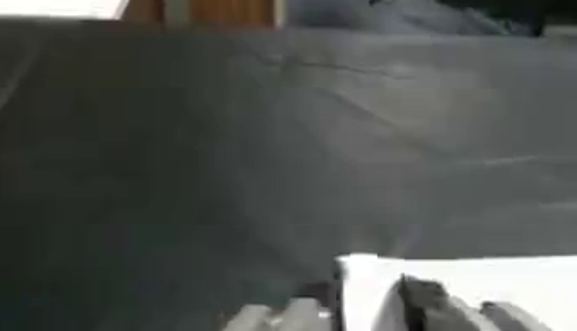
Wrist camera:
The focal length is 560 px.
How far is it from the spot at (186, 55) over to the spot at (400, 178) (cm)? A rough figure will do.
16 cm
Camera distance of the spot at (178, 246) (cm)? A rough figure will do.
24 cm
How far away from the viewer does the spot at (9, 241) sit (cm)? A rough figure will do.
25 cm
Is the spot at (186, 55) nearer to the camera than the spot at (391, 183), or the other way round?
the spot at (391, 183)
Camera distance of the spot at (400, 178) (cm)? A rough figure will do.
27 cm
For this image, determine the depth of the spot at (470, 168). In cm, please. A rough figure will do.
28 cm
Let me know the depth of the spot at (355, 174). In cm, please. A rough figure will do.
28 cm
